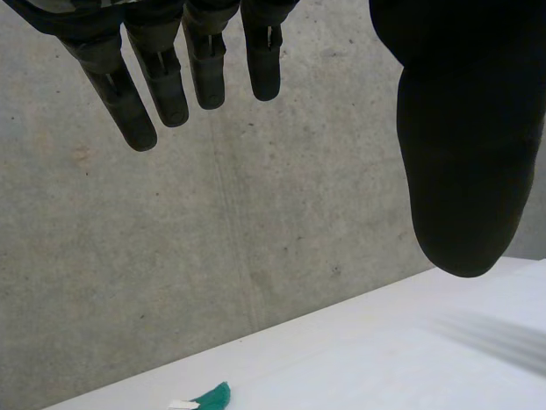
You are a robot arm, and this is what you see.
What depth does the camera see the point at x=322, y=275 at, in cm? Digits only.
77.7

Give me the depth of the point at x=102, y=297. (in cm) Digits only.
60.7

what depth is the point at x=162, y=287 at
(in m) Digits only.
0.647

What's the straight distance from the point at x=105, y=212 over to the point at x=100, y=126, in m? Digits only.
0.153

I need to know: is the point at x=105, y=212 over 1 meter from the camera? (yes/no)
no

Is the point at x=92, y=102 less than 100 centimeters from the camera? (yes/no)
yes

